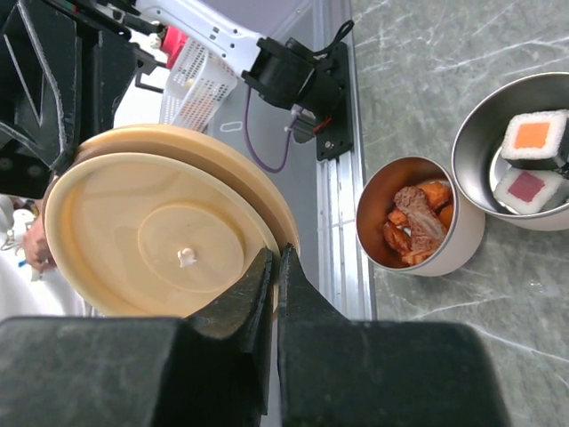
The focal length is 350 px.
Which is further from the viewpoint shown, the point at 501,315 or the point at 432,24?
the point at 432,24

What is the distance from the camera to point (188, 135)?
126 millimetres

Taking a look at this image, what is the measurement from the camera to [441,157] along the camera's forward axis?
0.39 m

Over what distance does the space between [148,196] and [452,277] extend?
31.4cm

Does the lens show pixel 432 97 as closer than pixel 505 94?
No

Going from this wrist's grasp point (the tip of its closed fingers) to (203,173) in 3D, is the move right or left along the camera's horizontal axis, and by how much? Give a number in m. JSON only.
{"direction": "left", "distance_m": 0.027}

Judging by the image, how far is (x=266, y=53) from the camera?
0.46 m

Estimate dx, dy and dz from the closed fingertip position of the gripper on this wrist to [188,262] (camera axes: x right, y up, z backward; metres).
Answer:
(-0.040, -0.004, -0.006)

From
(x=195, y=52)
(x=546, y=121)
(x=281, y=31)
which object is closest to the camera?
(x=546, y=121)

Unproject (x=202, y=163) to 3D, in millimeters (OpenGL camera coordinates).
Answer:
(-33, 18, -128)

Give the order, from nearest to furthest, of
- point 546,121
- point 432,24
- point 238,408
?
point 238,408, point 546,121, point 432,24

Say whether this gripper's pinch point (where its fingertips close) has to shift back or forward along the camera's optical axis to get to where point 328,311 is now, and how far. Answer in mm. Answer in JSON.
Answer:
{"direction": "back", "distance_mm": 69}

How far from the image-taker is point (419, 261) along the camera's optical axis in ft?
1.11

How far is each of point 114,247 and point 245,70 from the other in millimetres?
372

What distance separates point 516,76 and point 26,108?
404mm

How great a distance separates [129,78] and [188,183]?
78 mm

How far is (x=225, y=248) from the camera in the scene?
5.91 inches

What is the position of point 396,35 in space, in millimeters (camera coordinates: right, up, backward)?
(149, 248, -488)

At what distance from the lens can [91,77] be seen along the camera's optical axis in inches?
6.14

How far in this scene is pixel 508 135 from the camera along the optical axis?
287 mm

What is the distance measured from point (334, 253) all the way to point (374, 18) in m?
0.37

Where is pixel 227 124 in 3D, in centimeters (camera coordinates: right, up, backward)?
(-16.1, 21.8, -87.9)

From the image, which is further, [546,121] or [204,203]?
[546,121]

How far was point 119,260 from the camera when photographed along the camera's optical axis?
160mm

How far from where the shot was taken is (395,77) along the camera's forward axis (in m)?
0.47

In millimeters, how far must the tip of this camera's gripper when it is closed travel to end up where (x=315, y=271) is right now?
371

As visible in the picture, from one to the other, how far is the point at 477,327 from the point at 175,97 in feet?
3.02
